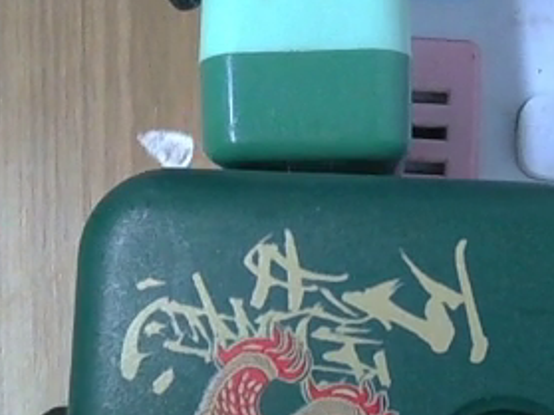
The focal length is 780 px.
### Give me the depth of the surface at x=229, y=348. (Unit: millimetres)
approximately 75 mm

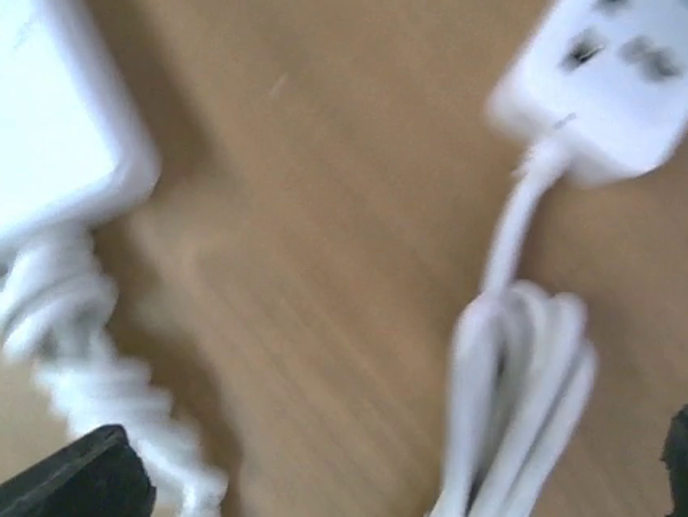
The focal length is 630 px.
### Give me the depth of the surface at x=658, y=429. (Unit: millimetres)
approximately 200 mm

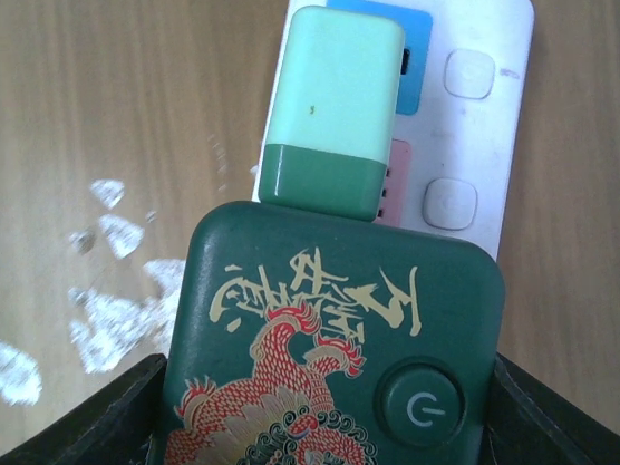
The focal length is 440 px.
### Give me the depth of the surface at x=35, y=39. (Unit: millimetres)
approximately 164 mm

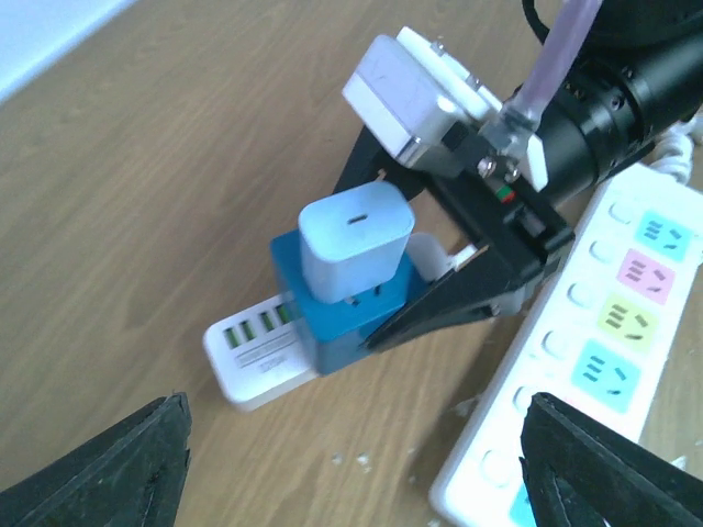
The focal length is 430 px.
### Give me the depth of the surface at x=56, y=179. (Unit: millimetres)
approximately 331 mm

